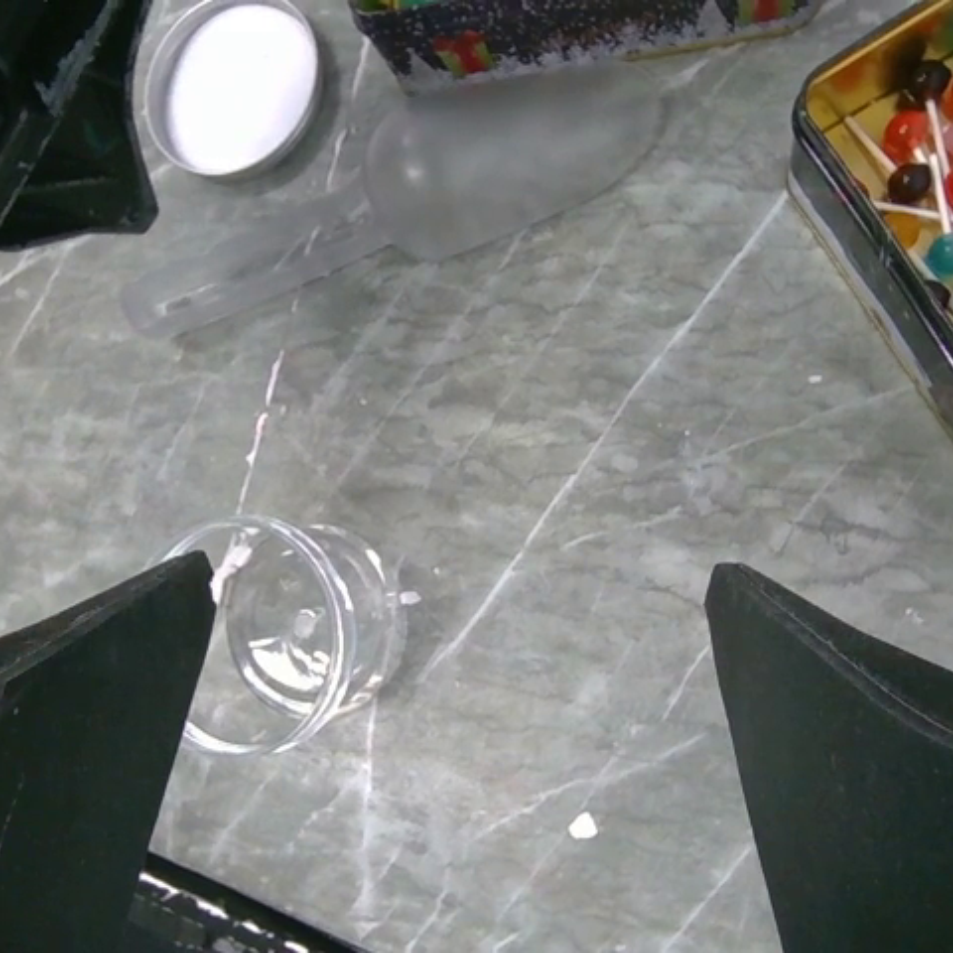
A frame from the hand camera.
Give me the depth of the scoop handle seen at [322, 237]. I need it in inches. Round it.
14 in
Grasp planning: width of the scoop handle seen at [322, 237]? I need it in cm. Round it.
3 cm
